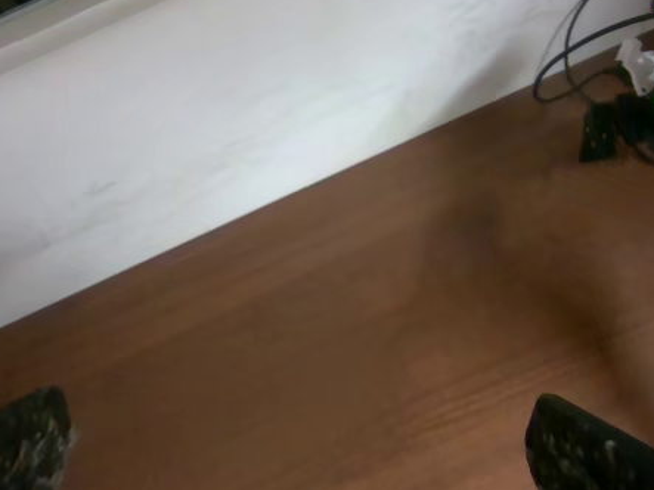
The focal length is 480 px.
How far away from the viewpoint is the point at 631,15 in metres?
0.78

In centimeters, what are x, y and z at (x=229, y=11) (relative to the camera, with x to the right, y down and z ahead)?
(-10.7, -25.6, 51.9)

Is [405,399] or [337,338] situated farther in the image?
[337,338]

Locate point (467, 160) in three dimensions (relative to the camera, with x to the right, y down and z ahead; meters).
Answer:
(0.218, -0.132, 0.759)

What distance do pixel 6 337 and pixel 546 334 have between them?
2.628 feet

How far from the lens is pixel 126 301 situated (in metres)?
0.74

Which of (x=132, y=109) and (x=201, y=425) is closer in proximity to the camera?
(x=132, y=109)

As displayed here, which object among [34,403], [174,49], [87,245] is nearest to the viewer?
[34,403]

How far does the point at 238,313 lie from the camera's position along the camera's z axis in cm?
69.1

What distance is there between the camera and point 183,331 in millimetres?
693

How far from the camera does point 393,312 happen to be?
0.65 metres

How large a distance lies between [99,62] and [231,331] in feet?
1.24

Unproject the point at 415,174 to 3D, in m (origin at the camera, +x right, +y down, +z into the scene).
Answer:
(0.139, -0.110, 0.763)

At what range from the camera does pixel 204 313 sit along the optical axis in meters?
0.70

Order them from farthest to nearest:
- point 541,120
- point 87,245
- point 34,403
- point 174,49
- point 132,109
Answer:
point 541,120, point 87,245, point 132,109, point 174,49, point 34,403

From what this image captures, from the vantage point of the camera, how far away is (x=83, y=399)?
66.5 centimetres

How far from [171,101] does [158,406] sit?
40.1cm

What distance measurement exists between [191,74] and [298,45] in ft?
0.45

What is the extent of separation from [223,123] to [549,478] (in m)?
0.60

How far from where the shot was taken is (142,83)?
543 mm

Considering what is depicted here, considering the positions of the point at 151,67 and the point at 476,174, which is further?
the point at 476,174

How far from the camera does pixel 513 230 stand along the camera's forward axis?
2.227ft

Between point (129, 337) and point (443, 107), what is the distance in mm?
605
